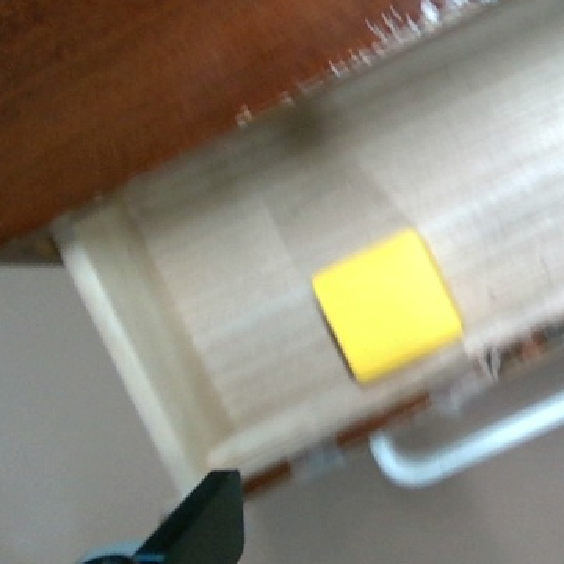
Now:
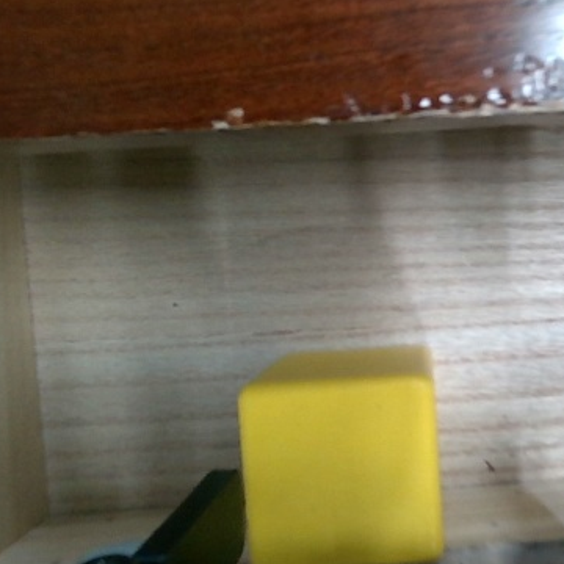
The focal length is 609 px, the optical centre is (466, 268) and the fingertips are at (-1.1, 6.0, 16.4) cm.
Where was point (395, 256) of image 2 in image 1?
[378, 187]
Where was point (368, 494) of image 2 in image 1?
[407, 315]
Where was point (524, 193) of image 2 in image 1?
[440, 115]
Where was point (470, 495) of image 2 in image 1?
[485, 316]
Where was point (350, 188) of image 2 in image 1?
[332, 157]
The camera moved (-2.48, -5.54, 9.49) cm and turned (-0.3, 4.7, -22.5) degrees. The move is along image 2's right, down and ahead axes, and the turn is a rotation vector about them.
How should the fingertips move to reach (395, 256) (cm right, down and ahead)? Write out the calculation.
Match in image 1: (378, 187)
Lens distortion: small
Without the rotation = (378, 187) rotated by (0.3, -4.7, 22.5) degrees = (367, 145)
Parallax in y = 145 − 256 = -111 px
Pixels from centre = 145 − 268 = -123 px
Depth = (focal length × move down − pixels from centre × move ahead) / parallax = (609 × (-5.54) − (-123) × 9.49) / (-111) = (-3373.86 − (-1167.27)) / (-111) = -2206.59 / (-111) = 19.9 cm
Right of the camera = (x − centre x) × depth / focal length = (395 − 466) × 19.9 / 609 = -2.3 cm
Down from the camera = (y − centre y) × depth / focal length = (256 − 268) × 19.9 / 609 = -0.4 cm
Offset = (right, down, depth) − fingertips = (-2.3, -0.4, 19.9) − (-1.1, 6.0, 16.4) = (-1.2, -6.4, 3.5) cm
Would the fingertips close on that exact spot? no
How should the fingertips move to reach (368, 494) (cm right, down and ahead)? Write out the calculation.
Match in image 1: (407, 315)
Lens distortion: small
Without the rotation = (407, 315) rotated by (0.3, -4.7, 22.5) degrees = (344, 276)
Parallax in y = 276 − 494 = -218 px
Pixels from centre = 276 − 268 = 8 px
Depth = (focal length × move down − pixels from centre × move ahead) / parallax = (609 × (-5.54) − 8 × 9.49) / (-218) = (-3373.86 − 75.92) / (-218) = -3449.78 / (-218) = 15.8 cm
Right of the camera = (x − centre x) × depth / focal length = (368 − 466) × 15.8 / 609 = -2.5 cm
Down from the camera = (y − centre y) × depth / focal length = (494 − 268) × 15.8 / 609 = 5.9 cm
Offset = (right, down, depth) − fingertips = (-2.5, 5.9, 15.8) − (-1.1, 6.0, 16.4) = (-1.4, -0.1, -0.6) cm
Would the fingertips close on that exact spot? yes
